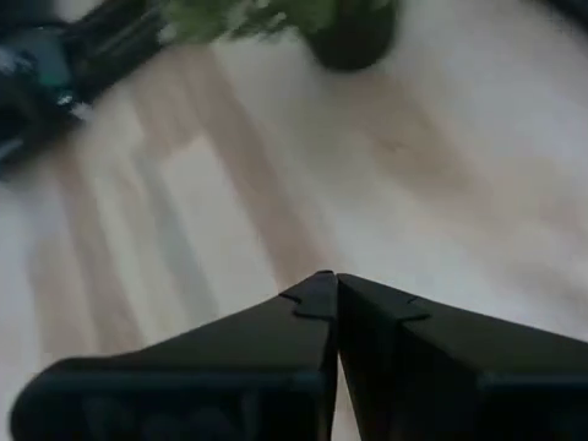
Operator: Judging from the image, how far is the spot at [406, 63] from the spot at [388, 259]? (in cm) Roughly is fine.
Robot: Around 14 centimetres, point to point.
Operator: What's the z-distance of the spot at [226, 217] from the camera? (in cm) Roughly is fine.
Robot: It's 28 centimetres away.
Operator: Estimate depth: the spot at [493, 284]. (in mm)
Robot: It's 210 millimetres away.
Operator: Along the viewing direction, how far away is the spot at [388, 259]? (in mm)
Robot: That's 232 millimetres.
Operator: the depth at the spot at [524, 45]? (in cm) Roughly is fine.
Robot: The camera is 25 centimetres from the spot at [524, 45].
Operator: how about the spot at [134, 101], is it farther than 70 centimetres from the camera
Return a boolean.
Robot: false
